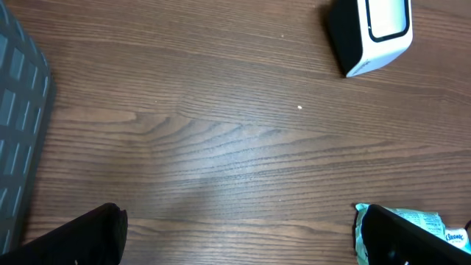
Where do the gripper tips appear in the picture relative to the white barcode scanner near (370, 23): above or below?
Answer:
Below
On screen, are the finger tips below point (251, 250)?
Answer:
No
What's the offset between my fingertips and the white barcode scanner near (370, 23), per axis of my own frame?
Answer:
Right 0.172m, then up 0.066m, then forward 0.264m
